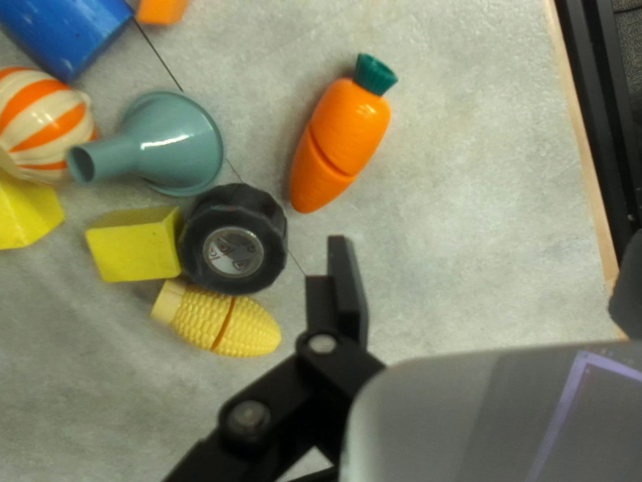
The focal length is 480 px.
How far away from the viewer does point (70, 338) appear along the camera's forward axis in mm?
309

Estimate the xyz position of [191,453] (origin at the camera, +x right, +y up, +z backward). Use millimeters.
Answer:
(-25, -41, -92)

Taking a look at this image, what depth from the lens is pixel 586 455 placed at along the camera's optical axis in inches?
2.57

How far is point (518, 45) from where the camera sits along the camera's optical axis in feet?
0.75

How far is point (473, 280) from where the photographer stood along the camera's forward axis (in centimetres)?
29.9

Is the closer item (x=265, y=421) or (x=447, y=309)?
(x=265, y=421)

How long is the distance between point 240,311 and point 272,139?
9.8 cm

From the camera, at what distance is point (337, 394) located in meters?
0.10

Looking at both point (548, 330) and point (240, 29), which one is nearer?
point (240, 29)

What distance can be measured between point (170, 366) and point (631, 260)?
0.28 meters

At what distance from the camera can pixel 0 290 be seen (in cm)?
28.7

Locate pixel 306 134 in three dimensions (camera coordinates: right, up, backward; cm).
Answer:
(-0.7, 5.0, -22.5)

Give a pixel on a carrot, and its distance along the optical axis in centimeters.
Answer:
[340, 134], 21.5 centimeters

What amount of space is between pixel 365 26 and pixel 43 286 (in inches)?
9.28

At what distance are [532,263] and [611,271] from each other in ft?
0.17

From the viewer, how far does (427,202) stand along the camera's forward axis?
26.9 centimetres

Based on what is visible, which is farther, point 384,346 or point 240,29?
point 384,346

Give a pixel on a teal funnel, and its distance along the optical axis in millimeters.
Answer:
(172, 143), 220 millimeters

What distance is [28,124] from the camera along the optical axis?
19.0 centimetres

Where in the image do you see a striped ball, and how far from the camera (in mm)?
(33, 125), 191 mm
